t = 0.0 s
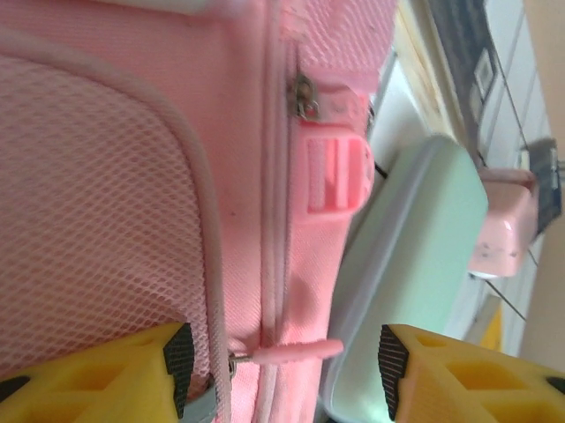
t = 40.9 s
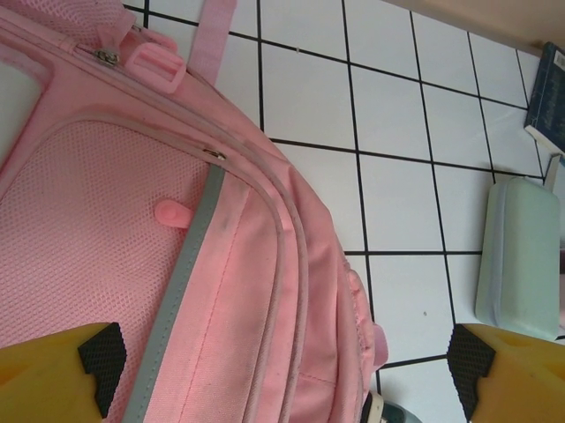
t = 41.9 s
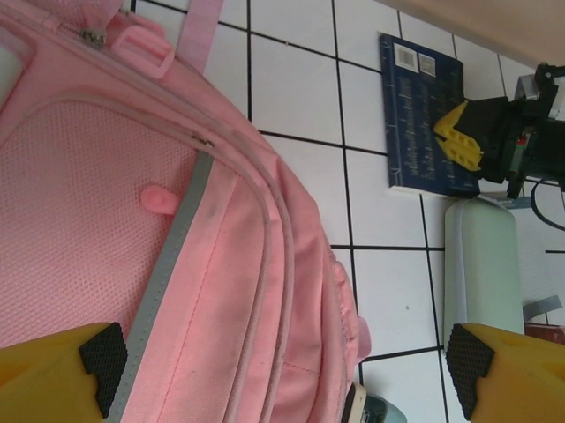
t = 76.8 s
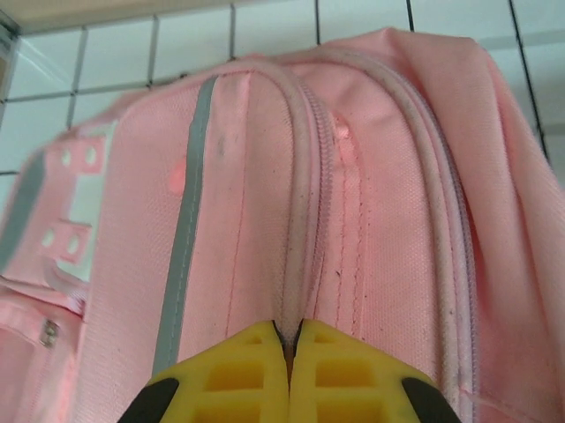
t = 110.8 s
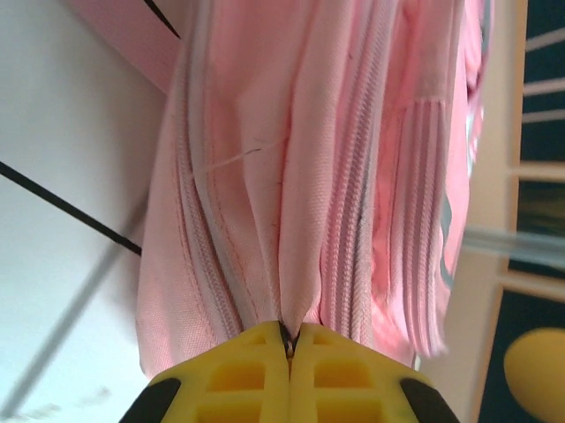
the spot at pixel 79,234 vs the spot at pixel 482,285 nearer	The spot at pixel 79,234.
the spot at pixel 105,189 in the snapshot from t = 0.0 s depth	74 millimetres.
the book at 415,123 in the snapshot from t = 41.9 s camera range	388 millimetres.
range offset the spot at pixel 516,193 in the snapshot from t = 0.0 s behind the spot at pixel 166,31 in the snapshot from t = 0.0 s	199 millimetres.
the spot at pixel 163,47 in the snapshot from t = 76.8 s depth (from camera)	420 millimetres.
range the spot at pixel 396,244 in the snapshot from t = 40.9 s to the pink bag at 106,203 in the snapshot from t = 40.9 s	261 millimetres.
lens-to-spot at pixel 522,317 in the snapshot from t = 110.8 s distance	730 millimetres.
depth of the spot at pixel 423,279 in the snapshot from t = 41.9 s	358 millimetres.
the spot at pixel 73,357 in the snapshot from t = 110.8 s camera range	159 millimetres.
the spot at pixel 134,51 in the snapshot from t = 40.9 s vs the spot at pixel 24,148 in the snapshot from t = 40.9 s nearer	The spot at pixel 24,148 in the snapshot from t = 40.9 s.
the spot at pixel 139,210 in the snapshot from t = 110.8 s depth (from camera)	175 millimetres.
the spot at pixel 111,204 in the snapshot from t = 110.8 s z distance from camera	164 millimetres.
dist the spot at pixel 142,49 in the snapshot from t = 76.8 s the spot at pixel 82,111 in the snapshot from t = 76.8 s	105 millimetres.
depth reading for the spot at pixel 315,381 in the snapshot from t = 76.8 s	65 millimetres.
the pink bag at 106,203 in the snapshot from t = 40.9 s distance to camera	179 millimetres.
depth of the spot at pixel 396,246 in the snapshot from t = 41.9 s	352 millimetres.
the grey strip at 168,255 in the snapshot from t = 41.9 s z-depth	183 millimetres.
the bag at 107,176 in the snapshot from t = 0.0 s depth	74 millimetres.
